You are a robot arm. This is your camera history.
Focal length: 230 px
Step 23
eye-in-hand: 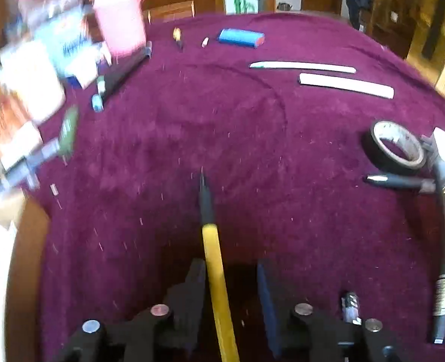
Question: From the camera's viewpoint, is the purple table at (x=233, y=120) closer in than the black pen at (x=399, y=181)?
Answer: no

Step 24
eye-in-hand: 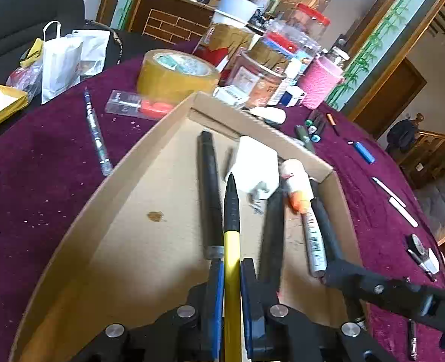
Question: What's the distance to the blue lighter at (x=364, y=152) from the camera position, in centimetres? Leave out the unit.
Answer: 53.5

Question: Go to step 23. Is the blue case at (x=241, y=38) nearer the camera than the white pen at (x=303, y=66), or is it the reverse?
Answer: white pen

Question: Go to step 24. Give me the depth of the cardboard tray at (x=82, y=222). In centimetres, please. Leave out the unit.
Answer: 10.4

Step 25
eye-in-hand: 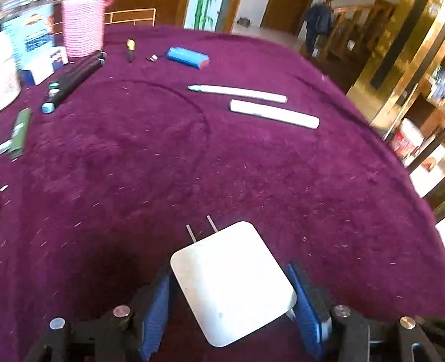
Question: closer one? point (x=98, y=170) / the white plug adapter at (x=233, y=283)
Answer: white plug adapter at (x=233, y=283)

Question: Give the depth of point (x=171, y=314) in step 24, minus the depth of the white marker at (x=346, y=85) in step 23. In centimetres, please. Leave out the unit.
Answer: -16.0

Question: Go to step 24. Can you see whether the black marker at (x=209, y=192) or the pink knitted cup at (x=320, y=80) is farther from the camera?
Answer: pink knitted cup

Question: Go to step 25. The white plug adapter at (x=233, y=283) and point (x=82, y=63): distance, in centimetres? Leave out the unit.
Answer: 39.5

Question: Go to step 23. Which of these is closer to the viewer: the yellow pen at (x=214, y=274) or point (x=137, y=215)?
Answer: yellow pen at (x=214, y=274)

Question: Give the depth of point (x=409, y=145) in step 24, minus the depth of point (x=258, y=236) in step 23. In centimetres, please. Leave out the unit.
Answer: 234.1

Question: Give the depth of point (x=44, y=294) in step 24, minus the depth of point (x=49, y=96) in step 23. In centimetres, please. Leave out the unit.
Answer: -18.3

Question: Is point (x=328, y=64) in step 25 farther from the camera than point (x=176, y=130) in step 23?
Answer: yes

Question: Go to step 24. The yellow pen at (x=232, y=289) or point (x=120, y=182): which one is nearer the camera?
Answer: yellow pen at (x=232, y=289)

